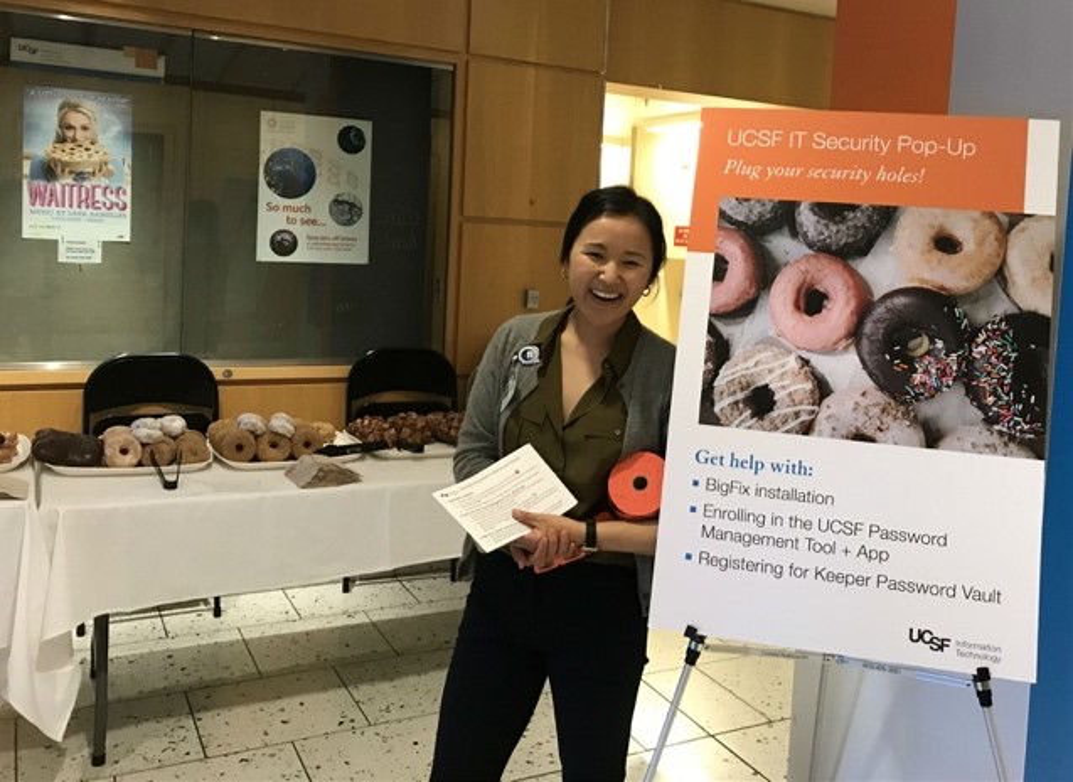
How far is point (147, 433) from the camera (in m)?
2.92
